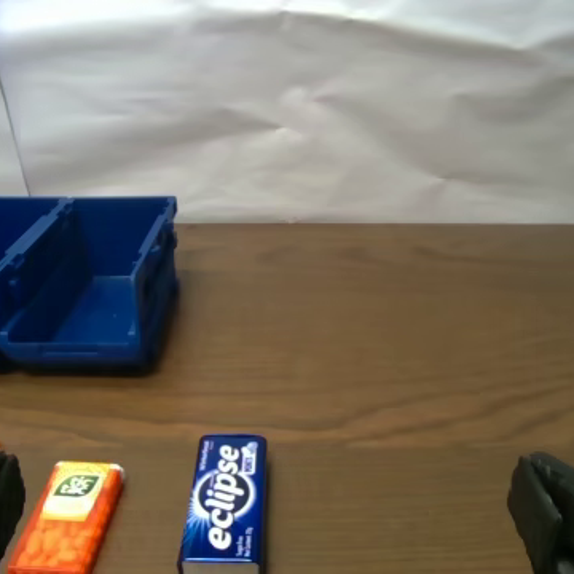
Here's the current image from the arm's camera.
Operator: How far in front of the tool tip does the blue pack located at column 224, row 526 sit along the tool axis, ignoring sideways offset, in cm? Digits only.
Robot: 9.1
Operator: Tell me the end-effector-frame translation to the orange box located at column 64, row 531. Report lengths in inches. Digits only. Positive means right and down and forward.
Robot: -4.1, 6.0, 3.7
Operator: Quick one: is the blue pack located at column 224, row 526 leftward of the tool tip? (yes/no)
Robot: yes
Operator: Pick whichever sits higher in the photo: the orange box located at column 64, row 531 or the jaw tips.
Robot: the jaw tips
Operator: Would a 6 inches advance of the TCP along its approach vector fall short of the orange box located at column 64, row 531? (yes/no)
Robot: no
